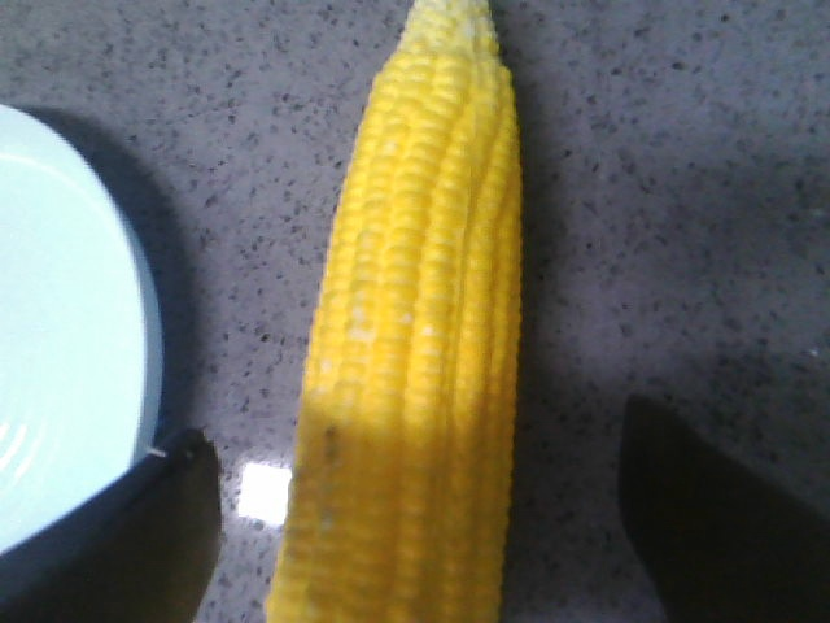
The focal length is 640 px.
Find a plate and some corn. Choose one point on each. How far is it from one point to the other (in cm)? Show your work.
Plate: at (79, 305), depth ≈ 20.9 cm
Corn: at (396, 526), depth ≈ 12.4 cm
Gap in the image plane ≈ 11.2 cm
Depth gap = 20.9 - 12.4 = 8.5 cm
Distance = √(gap in the image plane² + depth gap²) = √(11.2² + 8.5²) = 14.1 cm
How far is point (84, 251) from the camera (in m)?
0.207
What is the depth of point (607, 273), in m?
0.174
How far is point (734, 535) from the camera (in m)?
0.081
